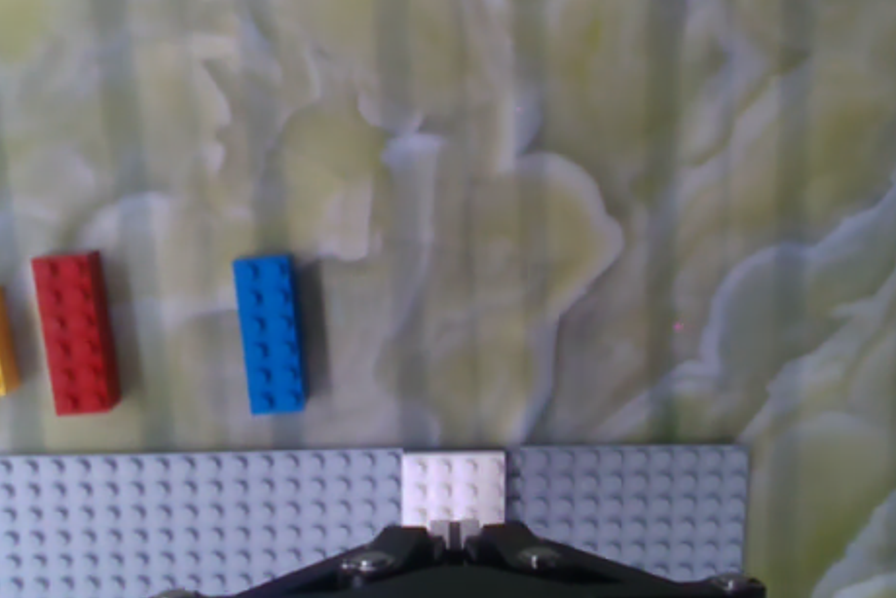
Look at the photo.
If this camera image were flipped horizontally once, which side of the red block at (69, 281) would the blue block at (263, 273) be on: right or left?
left
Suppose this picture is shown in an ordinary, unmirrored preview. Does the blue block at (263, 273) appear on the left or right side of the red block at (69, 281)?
right
